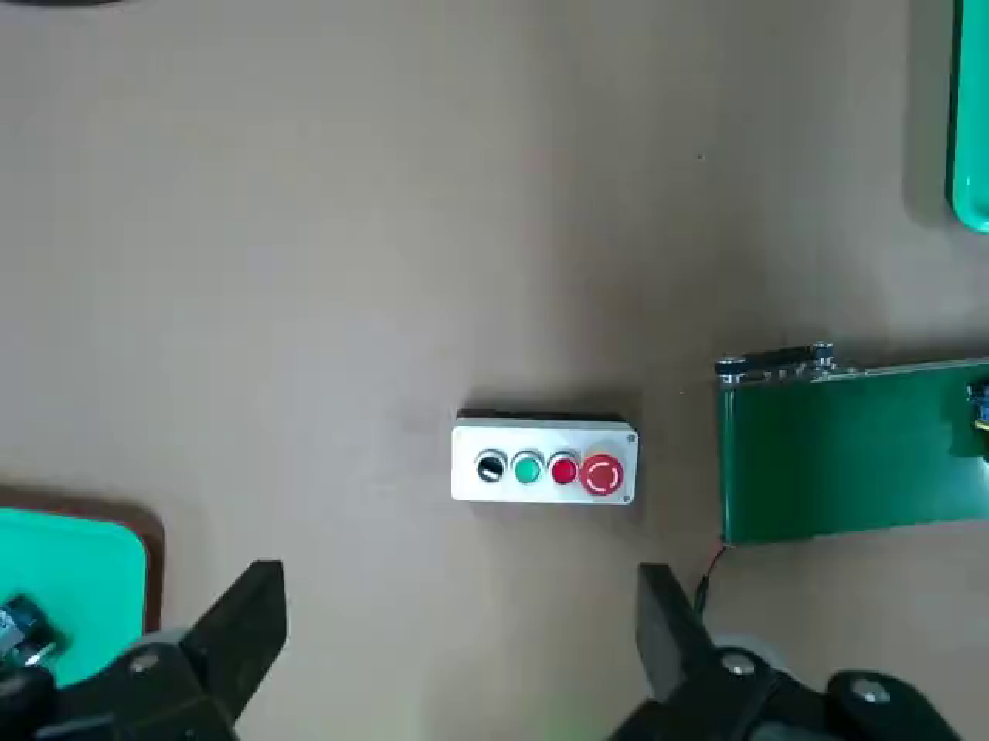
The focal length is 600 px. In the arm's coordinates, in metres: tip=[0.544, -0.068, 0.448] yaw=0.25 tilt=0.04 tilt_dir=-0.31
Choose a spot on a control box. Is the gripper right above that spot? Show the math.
Control box: pixel (544, 460)
Going straight down, the gripper lands at: (480, 363)
Offset right in the picture ≈ 0.058 m
Offset up in the picture ≈ -0.082 m
Picture right, in the arm's axes = (cos(yaw), sin(yaw)) = (cos(0.25), sin(0.25)) = (0.969, 0.247)
Picture up, in the arm's axes = (-sin(yaw), cos(yaw)) = (-0.247, 0.969)
Move = offset right × picture right + offset up × picture up = 0.058 × (0.969, 0.247) + (-0.082) × (-0.247, 0.969) = (0.076, -0.065) m
Goal = tip + move = (0.544, -0.068) + (0.076, -0.065) = (0.620, -0.133) m
Distance to move = √(0.076² + (-0.065)²) = 0.100 m
Lined up (within 0.02 m)? 0.100 ≥ 0.02, so no
